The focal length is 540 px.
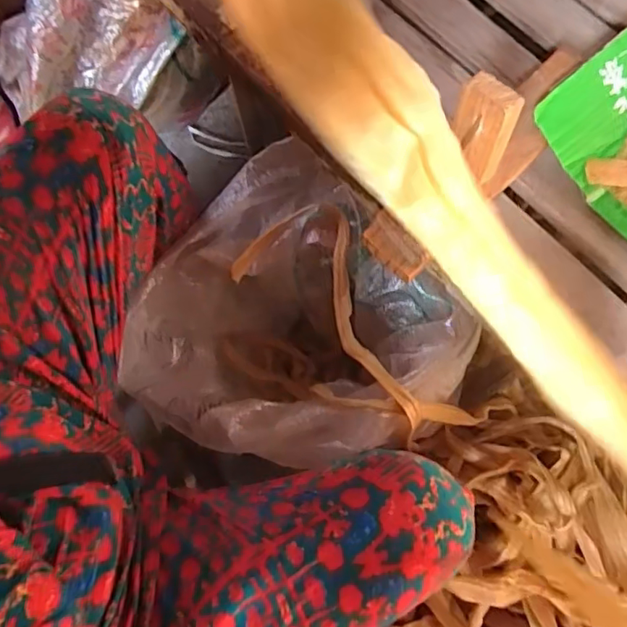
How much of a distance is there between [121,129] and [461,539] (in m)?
0.425

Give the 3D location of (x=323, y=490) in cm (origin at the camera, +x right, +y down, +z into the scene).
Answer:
(0.8, 13.3, 40.6)

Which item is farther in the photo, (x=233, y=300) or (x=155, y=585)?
(x=233, y=300)

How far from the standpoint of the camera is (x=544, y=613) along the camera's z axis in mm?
547

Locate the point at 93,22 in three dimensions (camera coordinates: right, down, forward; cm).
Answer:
(-28.1, -37.1, 69.1)

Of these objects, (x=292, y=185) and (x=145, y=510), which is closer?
(x=145, y=510)

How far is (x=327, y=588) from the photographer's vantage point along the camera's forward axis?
1.213 feet

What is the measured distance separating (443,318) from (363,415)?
5.00 inches

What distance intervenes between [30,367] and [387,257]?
320 millimetres

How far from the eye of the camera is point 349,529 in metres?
0.379

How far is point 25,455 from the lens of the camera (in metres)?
0.395

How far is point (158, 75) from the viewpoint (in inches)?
29.37

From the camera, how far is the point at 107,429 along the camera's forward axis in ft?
1.569

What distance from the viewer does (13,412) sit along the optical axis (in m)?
0.412

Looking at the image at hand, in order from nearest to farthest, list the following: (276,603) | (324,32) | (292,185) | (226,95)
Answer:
(324,32) < (276,603) < (292,185) < (226,95)

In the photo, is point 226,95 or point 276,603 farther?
point 226,95

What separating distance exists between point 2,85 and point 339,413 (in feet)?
2.074

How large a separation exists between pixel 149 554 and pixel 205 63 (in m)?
0.734

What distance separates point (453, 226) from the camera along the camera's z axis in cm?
11.3

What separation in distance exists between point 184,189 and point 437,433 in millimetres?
391

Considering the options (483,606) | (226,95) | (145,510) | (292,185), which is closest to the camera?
(145,510)

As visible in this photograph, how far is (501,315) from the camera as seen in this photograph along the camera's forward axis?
0.358 ft

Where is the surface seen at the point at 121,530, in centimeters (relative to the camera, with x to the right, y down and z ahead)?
(-14.7, 16.6, 41.4)
